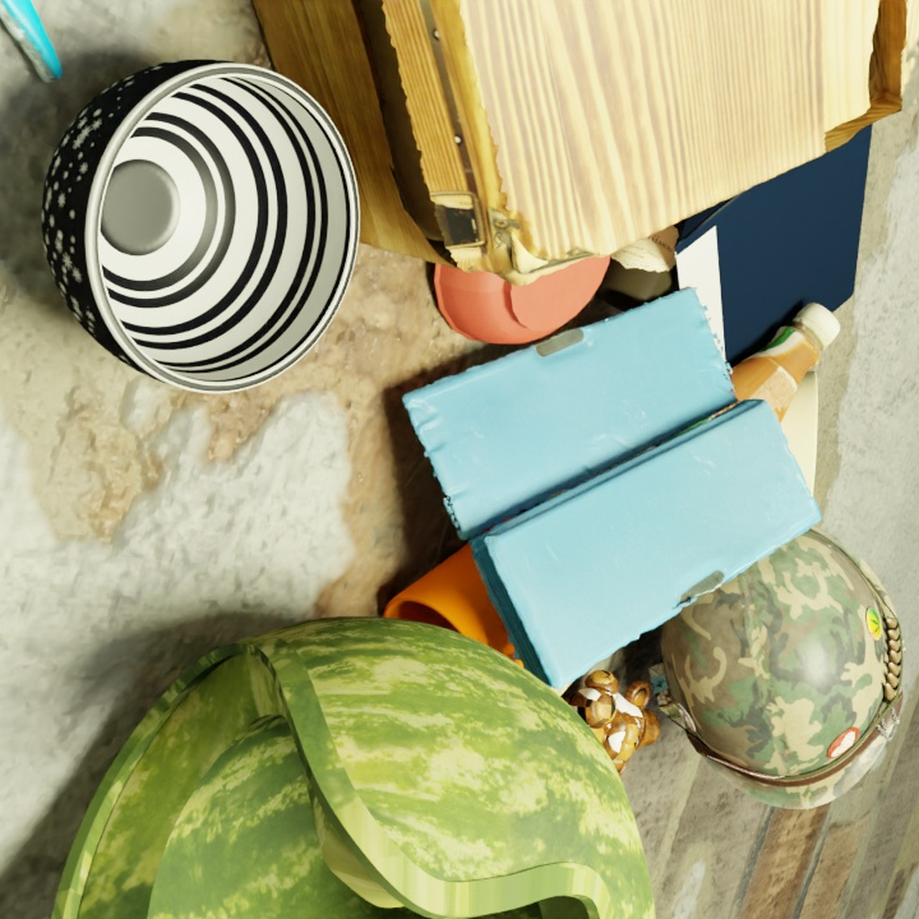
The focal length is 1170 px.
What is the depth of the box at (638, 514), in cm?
66.8
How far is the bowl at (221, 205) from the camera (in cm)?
44.4
